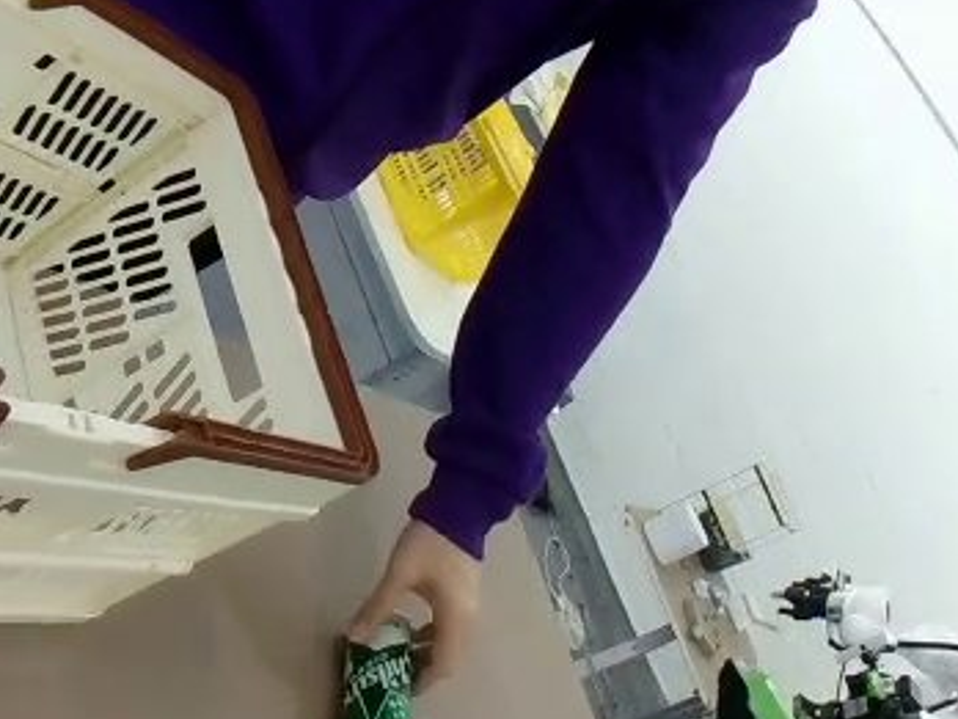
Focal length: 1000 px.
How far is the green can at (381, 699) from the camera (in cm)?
71.0
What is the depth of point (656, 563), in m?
2.687
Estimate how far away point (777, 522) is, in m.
3.009
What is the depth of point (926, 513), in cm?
374.1
